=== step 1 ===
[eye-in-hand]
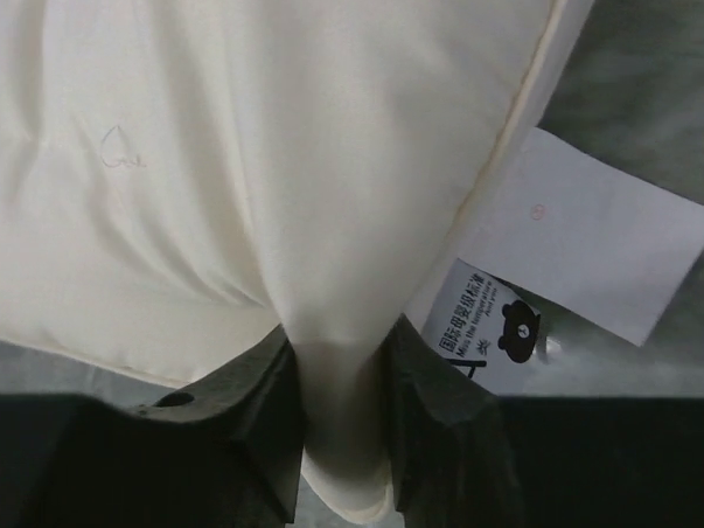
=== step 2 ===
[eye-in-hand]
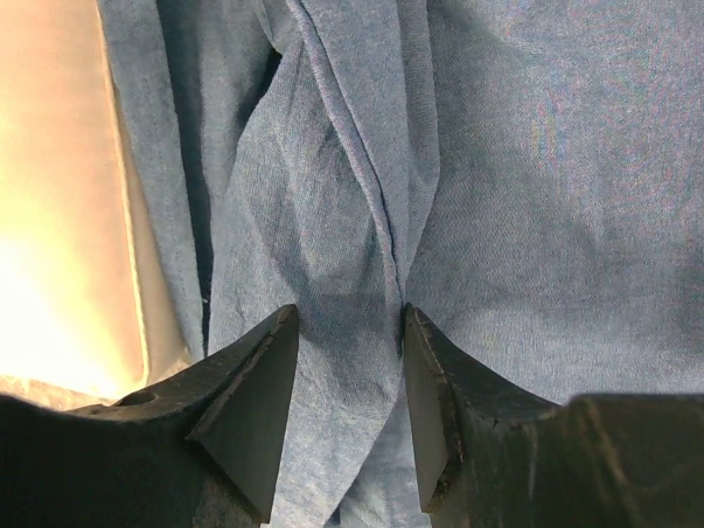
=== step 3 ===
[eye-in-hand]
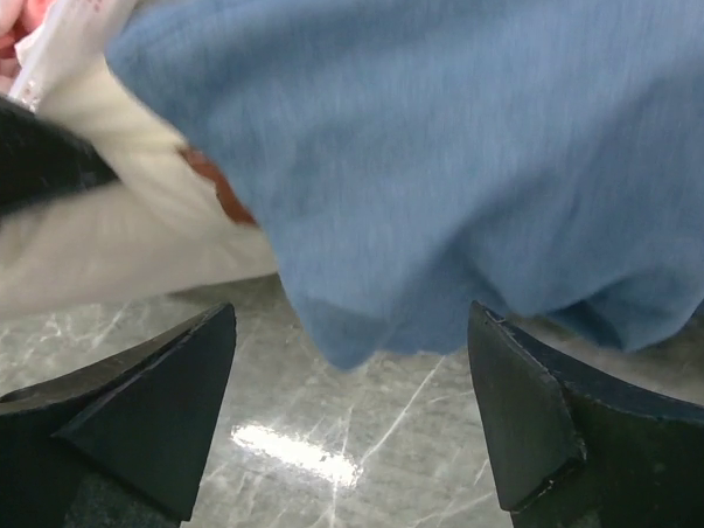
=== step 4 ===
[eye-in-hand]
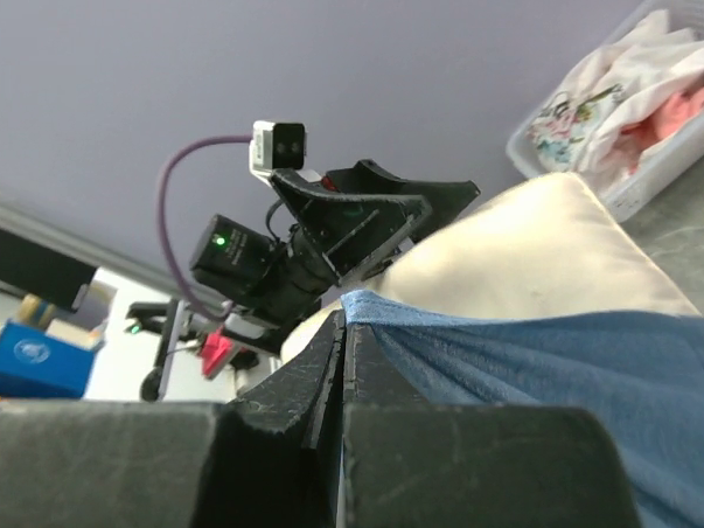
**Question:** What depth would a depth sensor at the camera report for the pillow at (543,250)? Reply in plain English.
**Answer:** In camera coordinates, the pillow at (543,250) has a depth of 34.2 cm.

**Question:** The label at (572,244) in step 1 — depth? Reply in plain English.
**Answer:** The camera depth at the label at (572,244) in step 1 is 16.5 cm.

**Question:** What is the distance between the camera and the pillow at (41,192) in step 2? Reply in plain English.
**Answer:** In camera coordinates, the pillow at (41,192) in step 2 has a depth of 18.4 cm.

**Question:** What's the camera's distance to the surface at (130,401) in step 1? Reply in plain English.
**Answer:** The surface at (130,401) in step 1 sits 36.9 cm from the camera.

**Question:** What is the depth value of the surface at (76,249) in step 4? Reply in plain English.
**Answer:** From the look of it, the surface at (76,249) in step 4 is 75.8 cm from the camera.

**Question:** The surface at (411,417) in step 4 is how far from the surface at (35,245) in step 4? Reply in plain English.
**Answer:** The estimated distance from the surface at (411,417) in step 4 to the surface at (35,245) in step 4 is 100.5 cm.

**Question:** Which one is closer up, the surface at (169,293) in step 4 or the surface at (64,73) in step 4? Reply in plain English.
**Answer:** From the camera's viewpoint, the closer of the surface at (169,293) in step 4 and the surface at (64,73) in step 4 is the surface at (64,73) in step 4.

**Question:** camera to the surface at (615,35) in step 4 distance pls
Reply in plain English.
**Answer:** The distance from the camera to the surface at (615,35) in step 4 is 72.2 cm.

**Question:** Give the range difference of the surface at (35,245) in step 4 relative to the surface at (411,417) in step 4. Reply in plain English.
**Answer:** Relative to the camera, the surface at (35,245) in step 4 is deeper than the surface at (411,417) in step 4 by 81.6 cm.

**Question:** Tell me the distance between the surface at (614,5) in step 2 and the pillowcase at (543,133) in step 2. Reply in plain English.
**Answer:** The distance separating the surface at (614,5) in step 2 and the pillowcase at (543,133) in step 2 is roughly 4.2 cm.

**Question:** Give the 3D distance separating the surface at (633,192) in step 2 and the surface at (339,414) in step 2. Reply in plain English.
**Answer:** The estimated distance from the surface at (339,414) in step 2 to the surface at (633,192) in step 2 is 12.7 cm.

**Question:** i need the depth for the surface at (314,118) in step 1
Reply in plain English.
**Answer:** From the lens, the surface at (314,118) in step 1 is about 11.5 cm away.

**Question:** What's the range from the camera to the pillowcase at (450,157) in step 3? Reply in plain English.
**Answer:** The z-distance from the camera to the pillowcase at (450,157) in step 3 is 15.5 cm.

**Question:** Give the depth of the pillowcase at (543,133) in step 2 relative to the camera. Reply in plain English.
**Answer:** The camera sees the pillowcase at (543,133) in step 2 at a depth of 15.4 cm.

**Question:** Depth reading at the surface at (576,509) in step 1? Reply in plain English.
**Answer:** The surface at (576,509) in step 1 is at a depth of 2.9 cm.

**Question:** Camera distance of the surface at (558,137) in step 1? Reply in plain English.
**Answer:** The camera sees the surface at (558,137) in step 1 at a depth of 16.1 cm.

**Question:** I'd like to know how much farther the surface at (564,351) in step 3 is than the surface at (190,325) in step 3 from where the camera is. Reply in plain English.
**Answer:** The surface at (564,351) in step 3 is farther from the camera than the surface at (190,325) in step 3 by 24.9 cm.

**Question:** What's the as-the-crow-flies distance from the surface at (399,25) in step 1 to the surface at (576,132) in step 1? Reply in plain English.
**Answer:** The distance separating the surface at (399,25) in step 1 and the surface at (576,132) in step 1 is roughly 8.2 cm.

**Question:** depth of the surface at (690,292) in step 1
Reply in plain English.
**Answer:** The surface at (690,292) in step 1 sits 14.7 cm from the camera.

